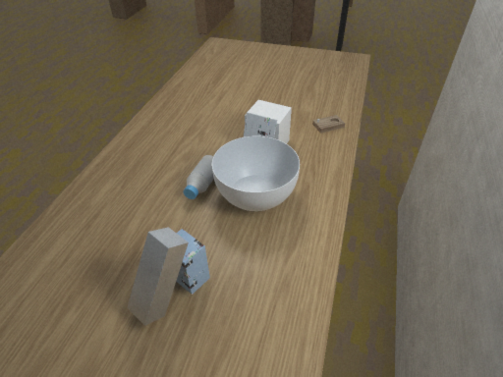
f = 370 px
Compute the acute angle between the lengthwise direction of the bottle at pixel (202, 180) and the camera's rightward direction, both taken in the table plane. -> 69 degrees
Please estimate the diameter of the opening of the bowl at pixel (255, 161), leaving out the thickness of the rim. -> 0.179 metres
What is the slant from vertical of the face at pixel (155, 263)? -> 31 degrees
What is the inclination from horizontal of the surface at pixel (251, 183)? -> 0 degrees
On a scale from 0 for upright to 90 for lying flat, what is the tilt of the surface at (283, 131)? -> 0 degrees
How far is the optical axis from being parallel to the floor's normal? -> 46 degrees
